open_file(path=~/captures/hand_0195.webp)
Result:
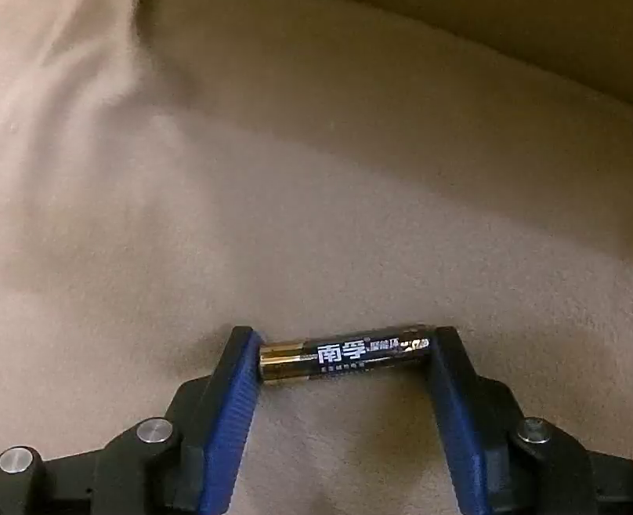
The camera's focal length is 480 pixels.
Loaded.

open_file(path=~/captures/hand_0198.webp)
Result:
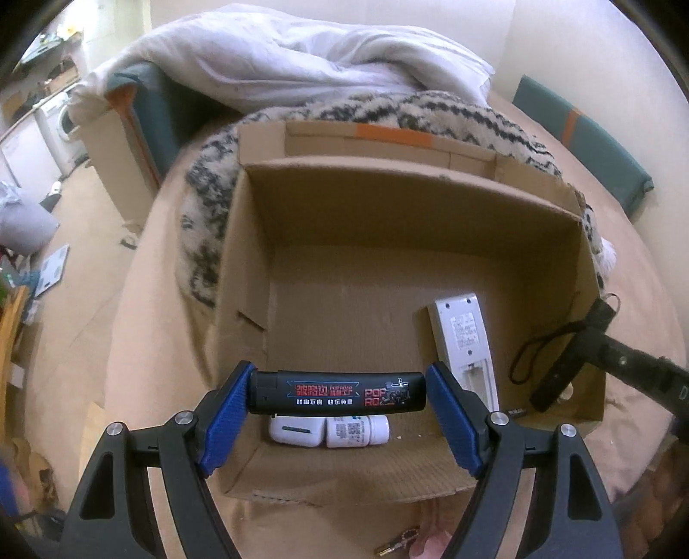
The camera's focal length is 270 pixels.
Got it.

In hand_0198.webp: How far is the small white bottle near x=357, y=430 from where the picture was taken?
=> Depth: 178 millimetres.
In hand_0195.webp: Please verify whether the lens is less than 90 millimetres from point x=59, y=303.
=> no
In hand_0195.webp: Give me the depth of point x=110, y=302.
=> 130 millimetres, roughly.
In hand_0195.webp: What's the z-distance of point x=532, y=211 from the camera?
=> Depth: 123 millimetres.
